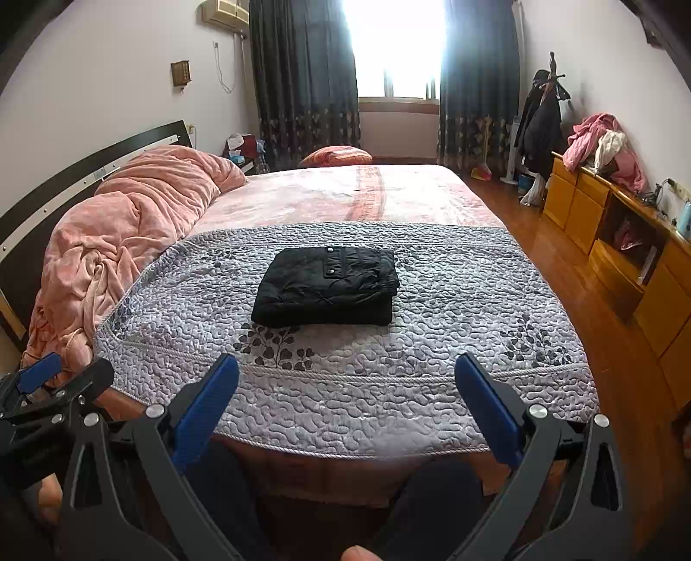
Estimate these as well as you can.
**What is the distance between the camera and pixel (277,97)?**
262.4cm.

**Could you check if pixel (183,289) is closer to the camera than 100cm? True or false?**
True.

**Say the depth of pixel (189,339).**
57.4cm.

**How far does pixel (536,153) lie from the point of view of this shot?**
179.4cm.

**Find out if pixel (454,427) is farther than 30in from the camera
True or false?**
False.

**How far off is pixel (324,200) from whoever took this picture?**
119.9cm.

